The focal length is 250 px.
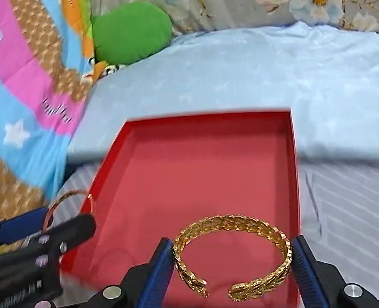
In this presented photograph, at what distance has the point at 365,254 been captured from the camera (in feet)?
0.636

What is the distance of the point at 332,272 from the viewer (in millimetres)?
71

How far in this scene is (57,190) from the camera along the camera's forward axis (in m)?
0.444

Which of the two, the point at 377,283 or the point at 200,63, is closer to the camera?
the point at 377,283

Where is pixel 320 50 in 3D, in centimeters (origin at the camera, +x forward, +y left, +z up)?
(65.5, -38.5, 33.3)

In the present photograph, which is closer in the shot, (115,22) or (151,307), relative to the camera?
(151,307)

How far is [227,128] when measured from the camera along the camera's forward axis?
34.6 centimetres

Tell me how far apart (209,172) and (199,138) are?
0.222ft

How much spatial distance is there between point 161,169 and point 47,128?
0.346 meters

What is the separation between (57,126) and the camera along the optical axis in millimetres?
521

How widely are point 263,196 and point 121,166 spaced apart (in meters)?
0.206

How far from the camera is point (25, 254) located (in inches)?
3.76

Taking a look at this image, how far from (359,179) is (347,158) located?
0.035 metres

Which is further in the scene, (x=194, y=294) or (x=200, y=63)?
(x=200, y=63)

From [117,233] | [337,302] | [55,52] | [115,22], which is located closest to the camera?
[337,302]

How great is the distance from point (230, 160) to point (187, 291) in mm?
175

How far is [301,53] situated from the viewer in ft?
2.119

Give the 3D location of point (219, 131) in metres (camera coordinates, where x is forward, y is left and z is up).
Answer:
(0.353, -0.041, 0.032)

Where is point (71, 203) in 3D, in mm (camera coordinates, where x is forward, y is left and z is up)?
(386, 203, -77)

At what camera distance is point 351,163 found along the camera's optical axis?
0.301 m

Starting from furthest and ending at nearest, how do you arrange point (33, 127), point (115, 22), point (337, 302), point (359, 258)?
1. point (115, 22)
2. point (33, 127)
3. point (359, 258)
4. point (337, 302)

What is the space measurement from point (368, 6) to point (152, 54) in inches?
35.15

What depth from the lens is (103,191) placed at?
317 millimetres
